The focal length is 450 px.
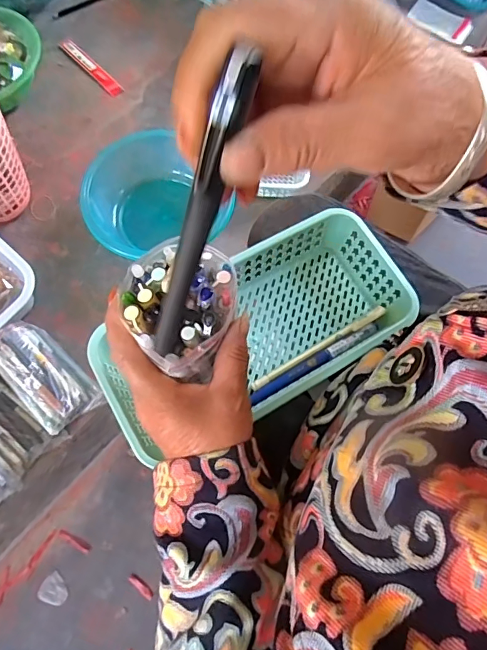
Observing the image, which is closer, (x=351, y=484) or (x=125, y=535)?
(x=351, y=484)

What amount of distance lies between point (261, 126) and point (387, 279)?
11.29 inches

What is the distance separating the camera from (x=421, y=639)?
0.153 metres

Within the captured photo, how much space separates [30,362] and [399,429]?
532 mm

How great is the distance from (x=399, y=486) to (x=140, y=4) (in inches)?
42.57

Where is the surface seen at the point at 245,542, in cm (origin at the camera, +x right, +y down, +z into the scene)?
(0.1, 13.1, 27.3)

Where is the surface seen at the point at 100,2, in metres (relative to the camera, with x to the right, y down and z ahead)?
(-0.297, -0.668, 0.938)

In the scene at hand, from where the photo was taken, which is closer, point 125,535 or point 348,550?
point 348,550

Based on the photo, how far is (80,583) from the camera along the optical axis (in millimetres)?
733

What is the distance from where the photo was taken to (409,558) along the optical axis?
169 mm

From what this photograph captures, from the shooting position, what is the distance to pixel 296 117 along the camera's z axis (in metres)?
0.153

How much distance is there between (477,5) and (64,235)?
3.081 feet

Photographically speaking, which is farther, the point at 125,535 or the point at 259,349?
the point at 125,535

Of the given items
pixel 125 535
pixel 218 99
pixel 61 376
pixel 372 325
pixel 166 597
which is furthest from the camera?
pixel 125 535

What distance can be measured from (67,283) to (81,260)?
0.044 meters

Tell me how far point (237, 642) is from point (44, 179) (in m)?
0.758

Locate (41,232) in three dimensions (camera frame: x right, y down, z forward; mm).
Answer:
(-331, -152, 743)

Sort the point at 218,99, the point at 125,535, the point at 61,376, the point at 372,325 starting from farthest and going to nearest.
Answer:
1. the point at 125,535
2. the point at 61,376
3. the point at 372,325
4. the point at 218,99

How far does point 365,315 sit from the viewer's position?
0.430 meters

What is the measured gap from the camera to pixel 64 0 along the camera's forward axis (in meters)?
0.940

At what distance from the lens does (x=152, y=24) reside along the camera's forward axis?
919 mm

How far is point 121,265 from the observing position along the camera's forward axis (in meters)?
0.743

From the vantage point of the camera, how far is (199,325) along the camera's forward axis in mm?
267
